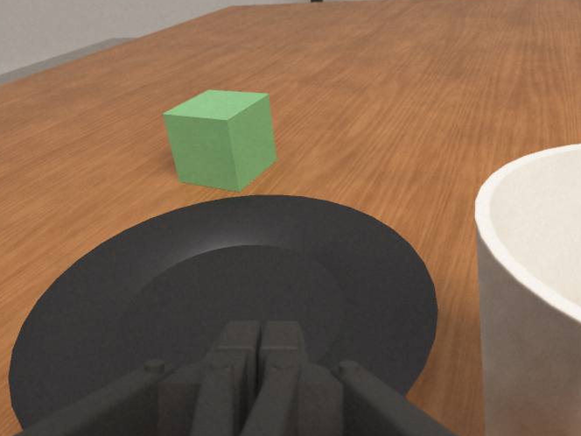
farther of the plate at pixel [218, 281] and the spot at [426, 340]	the plate at pixel [218, 281]
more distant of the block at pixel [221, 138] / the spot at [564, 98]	the spot at [564, 98]
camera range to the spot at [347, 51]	68.2 cm
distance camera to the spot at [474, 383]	19.1 cm
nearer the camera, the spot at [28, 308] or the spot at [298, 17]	the spot at [28, 308]
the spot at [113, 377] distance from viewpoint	20.3 cm
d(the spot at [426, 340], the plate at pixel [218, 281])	11.2 cm
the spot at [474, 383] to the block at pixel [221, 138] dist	21.8 cm
